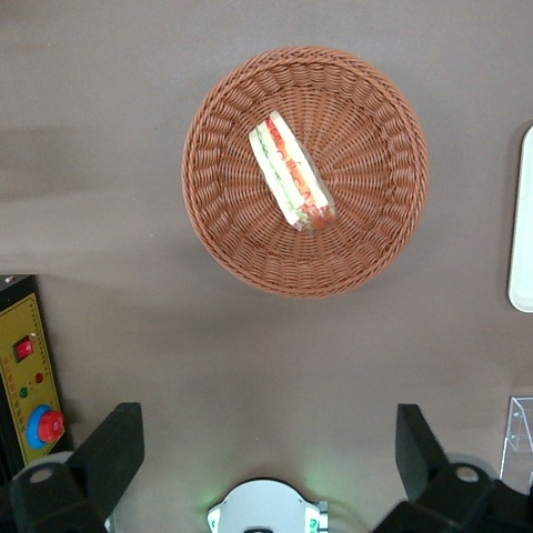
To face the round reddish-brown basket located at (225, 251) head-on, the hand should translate 0.085 meters to the left and 0.015 meters up.
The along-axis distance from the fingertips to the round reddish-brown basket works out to 0.389 meters.
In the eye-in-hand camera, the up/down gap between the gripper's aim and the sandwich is 0.108 meters up.
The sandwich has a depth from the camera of 0.467 meters.
